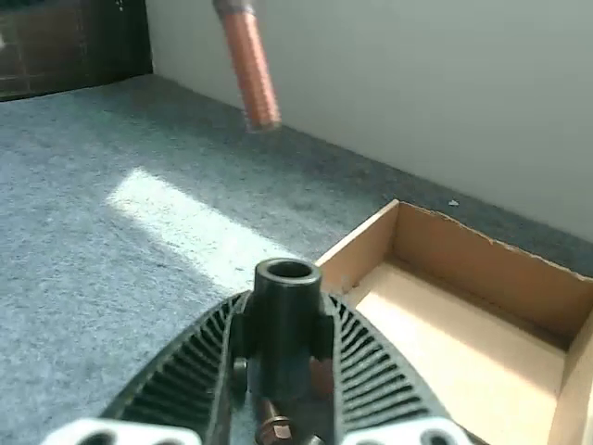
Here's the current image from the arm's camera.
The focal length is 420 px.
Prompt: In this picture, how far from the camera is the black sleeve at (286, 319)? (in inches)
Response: about 4.4 inches

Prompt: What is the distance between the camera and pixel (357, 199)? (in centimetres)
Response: about 43.0 centimetres

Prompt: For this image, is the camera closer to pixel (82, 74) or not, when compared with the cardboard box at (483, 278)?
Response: nope

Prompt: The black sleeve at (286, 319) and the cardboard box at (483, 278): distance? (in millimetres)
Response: about 241 millimetres

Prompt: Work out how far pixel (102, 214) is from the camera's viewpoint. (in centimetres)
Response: about 36.5 centimetres

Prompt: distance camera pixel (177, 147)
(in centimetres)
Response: about 49.4 centimetres

